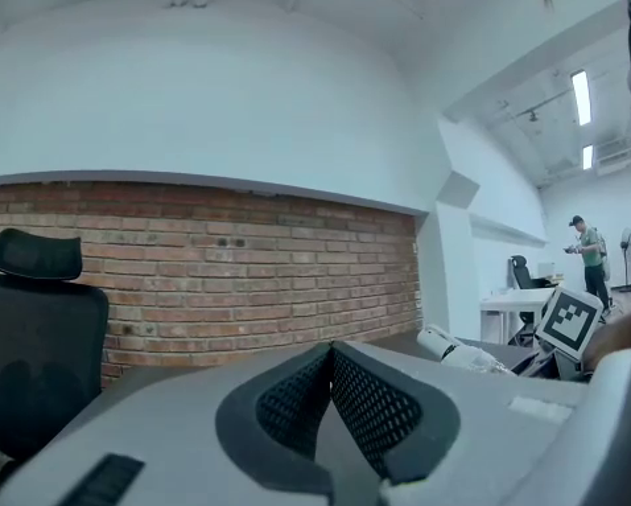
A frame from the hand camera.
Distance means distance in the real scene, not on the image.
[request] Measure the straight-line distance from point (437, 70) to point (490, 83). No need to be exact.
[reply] 48 centimetres
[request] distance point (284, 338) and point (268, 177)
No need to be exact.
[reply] 70 centimetres
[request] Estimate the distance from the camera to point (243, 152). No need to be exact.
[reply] 75 centimetres
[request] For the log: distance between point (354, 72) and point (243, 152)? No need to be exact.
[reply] 109 centimetres
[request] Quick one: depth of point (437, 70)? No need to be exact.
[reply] 104 centimetres
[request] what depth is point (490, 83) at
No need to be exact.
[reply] 75 centimetres
